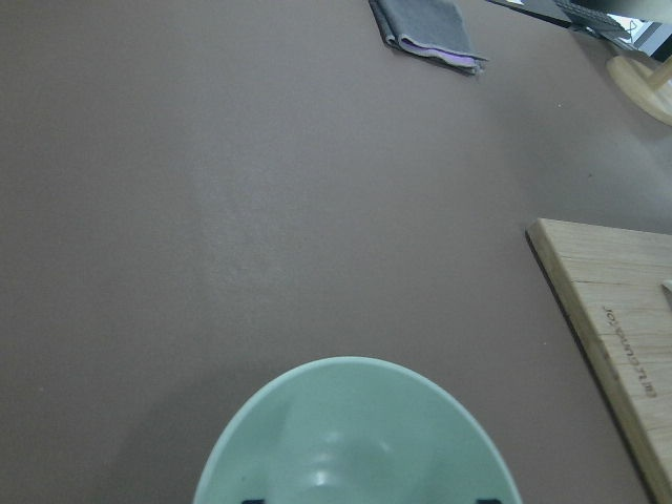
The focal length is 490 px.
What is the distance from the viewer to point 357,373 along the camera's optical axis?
0.709ft

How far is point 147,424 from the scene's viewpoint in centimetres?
21.7

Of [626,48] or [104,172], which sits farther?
[626,48]

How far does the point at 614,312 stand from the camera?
1.219 ft

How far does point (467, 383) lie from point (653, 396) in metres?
0.14

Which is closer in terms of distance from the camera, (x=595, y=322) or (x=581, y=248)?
(x=595, y=322)

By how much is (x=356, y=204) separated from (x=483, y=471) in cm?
20.0

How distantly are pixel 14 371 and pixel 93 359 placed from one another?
31mm

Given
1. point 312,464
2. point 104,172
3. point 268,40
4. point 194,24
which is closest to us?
point 312,464

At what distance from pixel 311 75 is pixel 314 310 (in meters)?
0.24

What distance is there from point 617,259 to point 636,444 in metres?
0.16

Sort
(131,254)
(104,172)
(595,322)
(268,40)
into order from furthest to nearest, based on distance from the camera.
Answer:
(268,40) > (595,322) > (104,172) > (131,254)

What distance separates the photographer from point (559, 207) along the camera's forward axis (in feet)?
1.52

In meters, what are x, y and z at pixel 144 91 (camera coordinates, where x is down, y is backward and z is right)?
(-0.112, -0.336, -0.132)

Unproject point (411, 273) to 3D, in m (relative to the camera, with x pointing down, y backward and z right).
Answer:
(0.013, -0.335, 0.051)

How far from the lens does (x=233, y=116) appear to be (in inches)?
14.07

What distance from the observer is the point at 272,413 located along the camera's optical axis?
204 mm

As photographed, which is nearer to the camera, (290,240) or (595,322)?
(290,240)

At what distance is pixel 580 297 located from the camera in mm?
365

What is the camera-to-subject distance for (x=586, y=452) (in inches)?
12.02

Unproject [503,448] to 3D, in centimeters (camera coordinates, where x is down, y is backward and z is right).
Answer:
(11.2, -28.3, 9.7)

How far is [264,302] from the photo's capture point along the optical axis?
277 mm

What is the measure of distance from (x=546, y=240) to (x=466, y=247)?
74 mm
